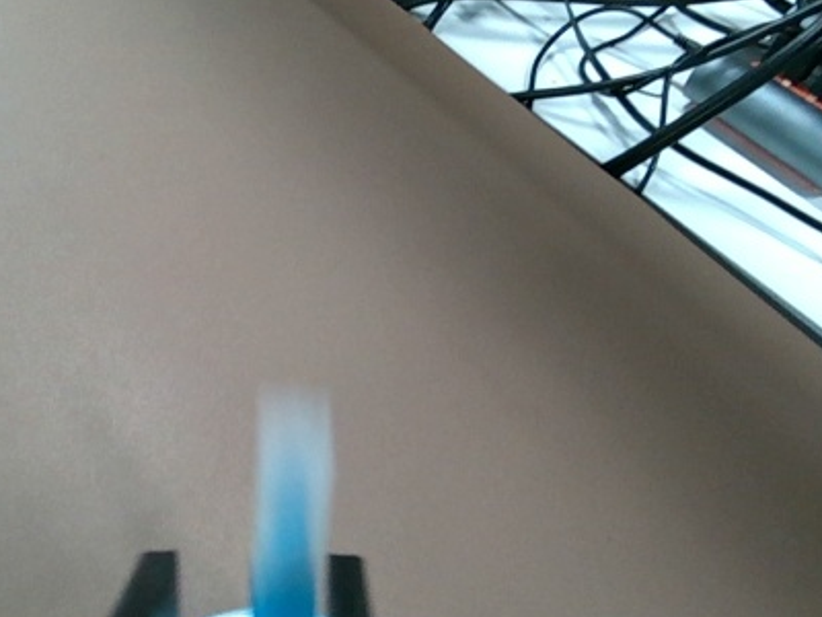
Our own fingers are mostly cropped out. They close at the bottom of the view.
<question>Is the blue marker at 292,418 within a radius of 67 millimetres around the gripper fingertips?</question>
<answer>No</answer>
